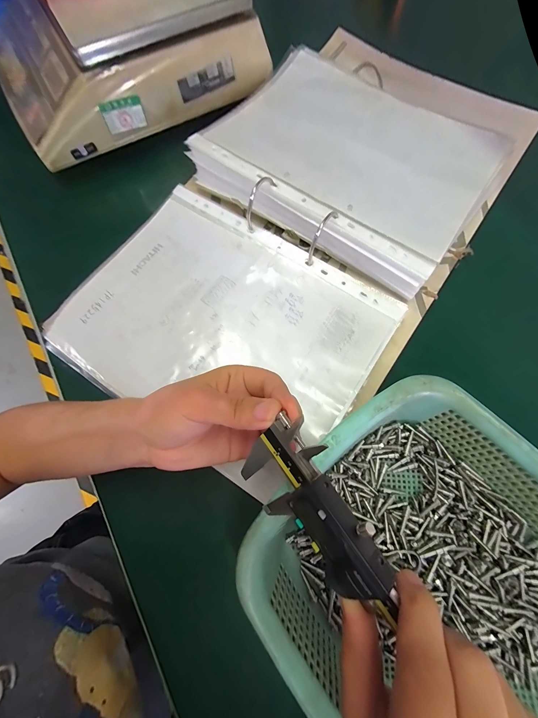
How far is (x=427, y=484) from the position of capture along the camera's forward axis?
245 mm

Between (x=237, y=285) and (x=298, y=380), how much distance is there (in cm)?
12.6

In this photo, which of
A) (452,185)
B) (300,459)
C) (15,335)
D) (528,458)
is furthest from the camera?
(15,335)

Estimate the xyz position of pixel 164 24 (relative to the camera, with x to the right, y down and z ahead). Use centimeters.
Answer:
(-10.9, -35.0, 31.8)

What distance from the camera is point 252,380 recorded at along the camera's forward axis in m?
0.19

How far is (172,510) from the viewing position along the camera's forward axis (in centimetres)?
28.5

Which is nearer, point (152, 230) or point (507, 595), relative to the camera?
point (507, 595)

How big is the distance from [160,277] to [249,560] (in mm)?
285

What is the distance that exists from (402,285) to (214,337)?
0.21 m

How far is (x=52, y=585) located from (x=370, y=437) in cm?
27.4

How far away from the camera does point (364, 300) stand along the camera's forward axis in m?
0.30

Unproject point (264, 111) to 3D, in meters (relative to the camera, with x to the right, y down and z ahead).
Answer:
(-0.004, -0.305, 0.365)

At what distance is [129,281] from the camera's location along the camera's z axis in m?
0.32

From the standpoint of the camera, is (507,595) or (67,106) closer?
(507,595)

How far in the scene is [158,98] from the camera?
1.201 ft

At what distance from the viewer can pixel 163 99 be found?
370 millimetres

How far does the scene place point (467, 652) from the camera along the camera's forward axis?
4.18 inches

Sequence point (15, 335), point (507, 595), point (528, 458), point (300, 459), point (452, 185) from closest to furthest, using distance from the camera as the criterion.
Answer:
point (300, 459), point (528, 458), point (507, 595), point (452, 185), point (15, 335)

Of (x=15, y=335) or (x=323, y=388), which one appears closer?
(x=323, y=388)

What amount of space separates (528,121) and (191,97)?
45.3cm

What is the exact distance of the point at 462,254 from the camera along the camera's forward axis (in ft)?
1.08

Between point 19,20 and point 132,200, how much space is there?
0.23 metres

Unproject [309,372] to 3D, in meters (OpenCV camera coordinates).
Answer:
(0.041, 0.016, 0.278)
